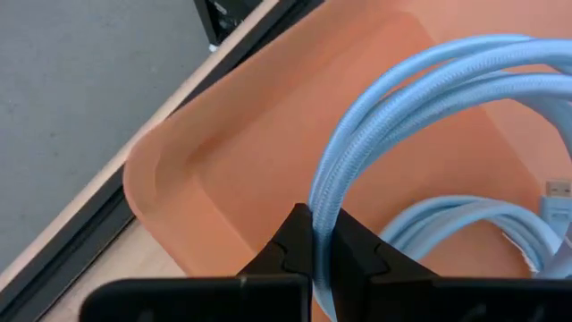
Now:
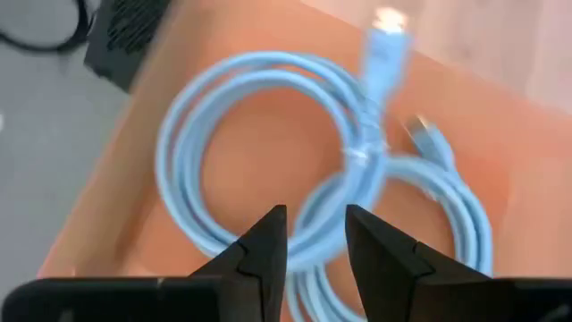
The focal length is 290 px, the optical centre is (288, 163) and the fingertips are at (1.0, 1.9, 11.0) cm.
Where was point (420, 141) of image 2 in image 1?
[553, 206]
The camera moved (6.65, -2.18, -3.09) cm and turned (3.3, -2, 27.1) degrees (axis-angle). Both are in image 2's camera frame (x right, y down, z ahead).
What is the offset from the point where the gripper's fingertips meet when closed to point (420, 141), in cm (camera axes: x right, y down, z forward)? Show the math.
Match in image 1: (553, 206)
Lens distortion: small
Corrected for the turn = (553, 206) rotated by (-3.3, 2, -27.1) degrees = (565, 92)
Shift in x = 565 - 420 = 145 px
Pixels from centre = 565 - 288 = 277 px
Depth = (focal length * move right - pixels from centre * move ahead) / shift = (290 * 6.65 - 277 * (-3.09)) / 145 = (1928.5 - (-855.93)) / 145 = 2784.43 / 145 = 19.2 cm
Right of the camera = (x - centre x) * depth / focal length = (420 - 288) * 19.2 / 290 = 8.7 cm
Down from the camera = (y - centre y) * depth / focal length = (141 - 163) * 19.2 / 290 = -1.5 cm
Offset = (right, down, depth) - fingertips = (8.7, -1.5, 19.2) - (1.0, 1.9, 11.0) = (7.7, -3.4, 8.2) cm
Between the fingers? no
